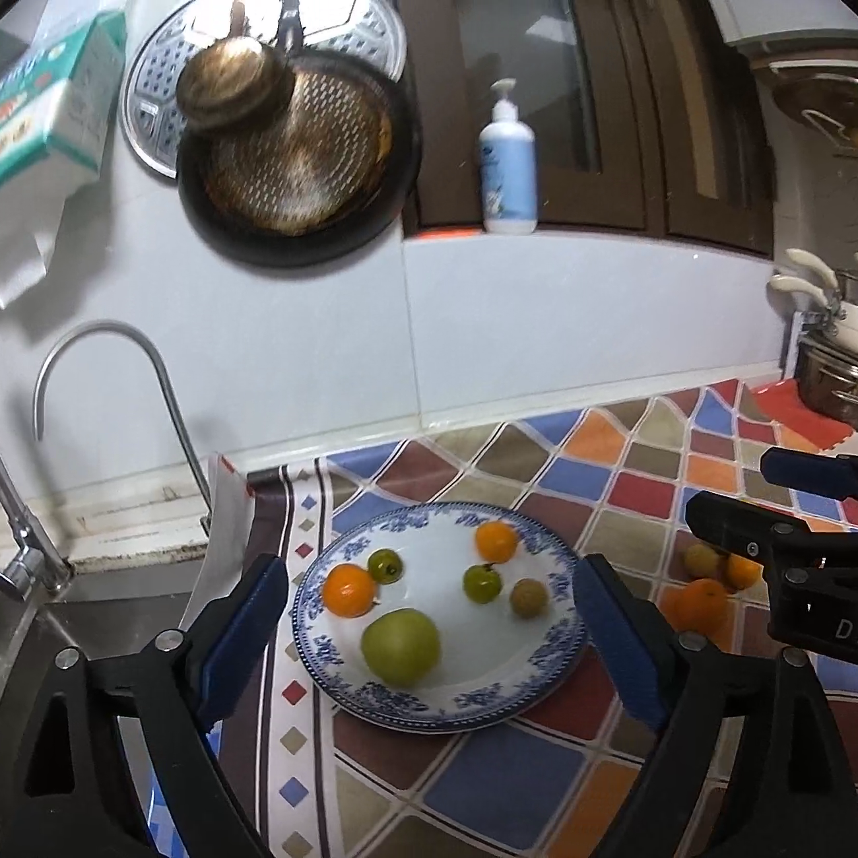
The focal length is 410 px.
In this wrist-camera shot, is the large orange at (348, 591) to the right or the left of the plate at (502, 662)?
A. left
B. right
A.
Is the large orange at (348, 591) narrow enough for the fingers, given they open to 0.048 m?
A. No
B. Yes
B.
